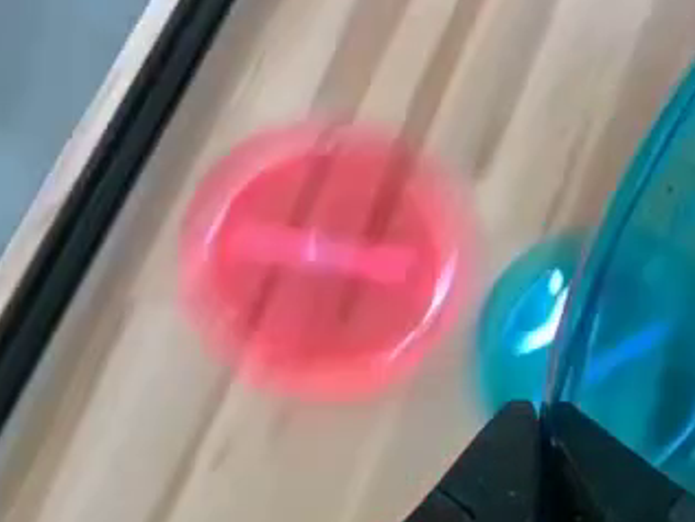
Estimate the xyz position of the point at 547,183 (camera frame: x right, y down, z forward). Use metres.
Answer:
(0.123, -0.048, 0.428)

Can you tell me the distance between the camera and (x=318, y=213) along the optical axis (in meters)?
0.427

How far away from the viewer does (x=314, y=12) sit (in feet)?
1.530

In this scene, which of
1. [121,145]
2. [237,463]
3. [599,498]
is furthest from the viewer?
[121,145]

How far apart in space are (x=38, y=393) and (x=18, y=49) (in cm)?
124.5

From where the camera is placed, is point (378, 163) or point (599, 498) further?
point (378, 163)

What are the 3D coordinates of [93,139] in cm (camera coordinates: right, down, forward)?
(-13.7, -6.6, 43.0)

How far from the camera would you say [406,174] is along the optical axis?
1.419 feet

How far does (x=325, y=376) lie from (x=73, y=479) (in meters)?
0.137

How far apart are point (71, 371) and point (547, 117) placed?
0.311 metres

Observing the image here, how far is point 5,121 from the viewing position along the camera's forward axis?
1429mm

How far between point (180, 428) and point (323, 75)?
0.734 feet

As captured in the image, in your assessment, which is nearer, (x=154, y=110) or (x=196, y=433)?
(x=196, y=433)

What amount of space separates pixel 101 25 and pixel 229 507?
1305mm

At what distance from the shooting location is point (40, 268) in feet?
1.344

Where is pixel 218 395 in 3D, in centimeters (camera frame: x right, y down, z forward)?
(-6.8, 7.3, 39.8)

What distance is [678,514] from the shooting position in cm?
6.3

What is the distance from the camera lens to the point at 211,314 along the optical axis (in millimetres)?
411

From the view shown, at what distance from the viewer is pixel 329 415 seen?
15.45 inches

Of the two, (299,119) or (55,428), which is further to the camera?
(299,119)

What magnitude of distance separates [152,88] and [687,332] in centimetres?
36.9

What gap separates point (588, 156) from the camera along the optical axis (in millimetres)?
432

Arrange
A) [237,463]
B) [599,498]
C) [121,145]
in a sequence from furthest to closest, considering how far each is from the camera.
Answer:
[121,145], [237,463], [599,498]
